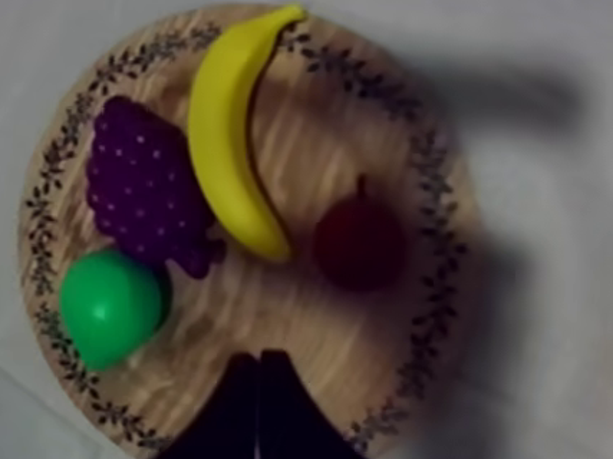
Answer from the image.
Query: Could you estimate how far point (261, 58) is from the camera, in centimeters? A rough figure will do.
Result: 31 centimetres
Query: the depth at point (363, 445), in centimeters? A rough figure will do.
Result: 30 centimetres
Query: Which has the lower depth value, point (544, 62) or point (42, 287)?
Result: Point (544, 62)
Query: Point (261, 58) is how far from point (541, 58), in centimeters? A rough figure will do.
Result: 17 centimetres
